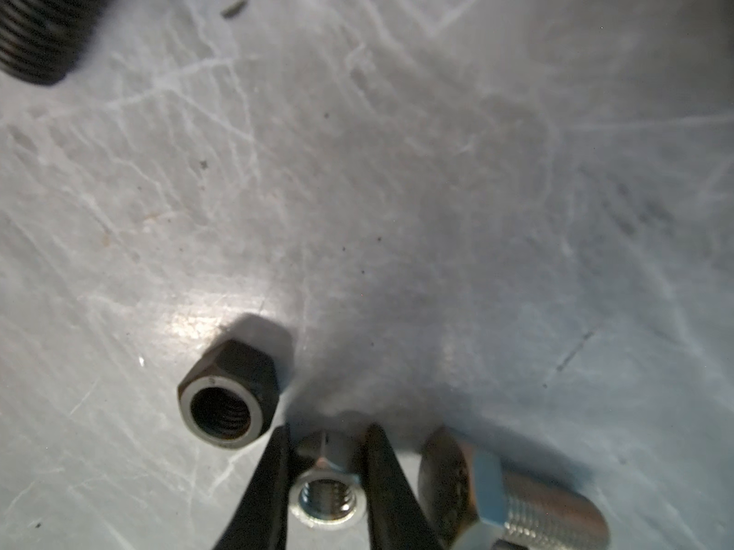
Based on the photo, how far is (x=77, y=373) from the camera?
0.089 meters

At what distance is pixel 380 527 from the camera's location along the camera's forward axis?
0.069 m

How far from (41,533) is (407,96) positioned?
8.06 inches

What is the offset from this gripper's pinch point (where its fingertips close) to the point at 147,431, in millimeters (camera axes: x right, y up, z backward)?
(-61, -1, -2)

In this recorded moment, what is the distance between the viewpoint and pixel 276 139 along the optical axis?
6.8 centimetres

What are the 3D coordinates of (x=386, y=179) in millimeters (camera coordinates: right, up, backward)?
(4, 21, -72)

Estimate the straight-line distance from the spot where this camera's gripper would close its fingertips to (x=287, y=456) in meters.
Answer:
0.017

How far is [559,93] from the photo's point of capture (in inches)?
2.68

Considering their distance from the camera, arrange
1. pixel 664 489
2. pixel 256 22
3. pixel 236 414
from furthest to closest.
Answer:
1. pixel 664 489
2. pixel 236 414
3. pixel 256 22

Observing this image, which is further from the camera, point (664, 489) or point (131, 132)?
point (664, 489)

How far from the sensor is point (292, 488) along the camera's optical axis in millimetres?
85

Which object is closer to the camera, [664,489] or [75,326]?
[75,326]

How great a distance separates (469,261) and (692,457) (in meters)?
0.087

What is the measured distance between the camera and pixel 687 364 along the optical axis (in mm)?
91

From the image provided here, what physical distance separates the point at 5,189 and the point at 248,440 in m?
0.089

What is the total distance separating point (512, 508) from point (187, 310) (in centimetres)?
10.0

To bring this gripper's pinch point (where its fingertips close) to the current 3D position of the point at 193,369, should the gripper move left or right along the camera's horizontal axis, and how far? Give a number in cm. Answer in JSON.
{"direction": "left", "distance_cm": 3.5}

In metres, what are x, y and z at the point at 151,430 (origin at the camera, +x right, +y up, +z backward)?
(-0.073, -0.049, -0.097)

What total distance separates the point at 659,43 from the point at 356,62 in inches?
2.30

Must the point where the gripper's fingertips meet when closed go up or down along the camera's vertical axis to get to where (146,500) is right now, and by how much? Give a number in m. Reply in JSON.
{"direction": "down", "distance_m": 0.031}

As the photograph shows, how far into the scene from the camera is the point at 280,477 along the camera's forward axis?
2.82 inches

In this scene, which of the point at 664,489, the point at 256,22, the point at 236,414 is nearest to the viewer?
the point at 256,22

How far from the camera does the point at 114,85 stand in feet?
0.205

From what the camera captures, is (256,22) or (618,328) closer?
(256,22)

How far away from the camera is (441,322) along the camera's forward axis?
0.280 feet

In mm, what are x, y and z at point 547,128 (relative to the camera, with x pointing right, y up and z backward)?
(38, 29, -70)

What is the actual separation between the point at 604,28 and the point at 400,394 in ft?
0.295
